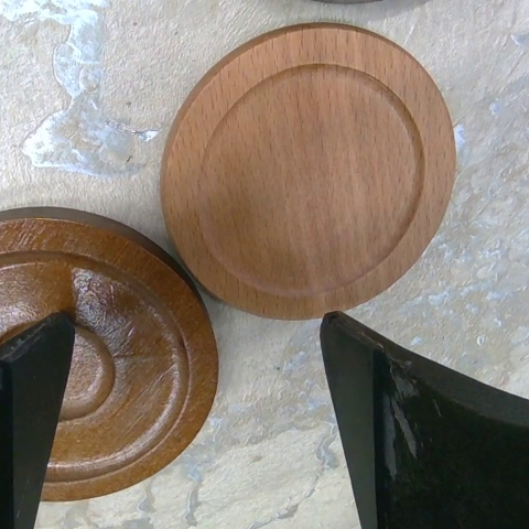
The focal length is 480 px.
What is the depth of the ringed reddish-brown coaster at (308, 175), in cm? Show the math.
Physical size ~ 8.9 cm
Edge pixels: (162, 171), (454, 171)
Apparent size = 454 - 162 = 292 px
Depth = focal length * physical size / apparent size = 480 * 8.9 / 292 = 14.6 cm
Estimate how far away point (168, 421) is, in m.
0.167
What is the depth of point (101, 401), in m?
0.162
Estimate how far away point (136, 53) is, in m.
0.130
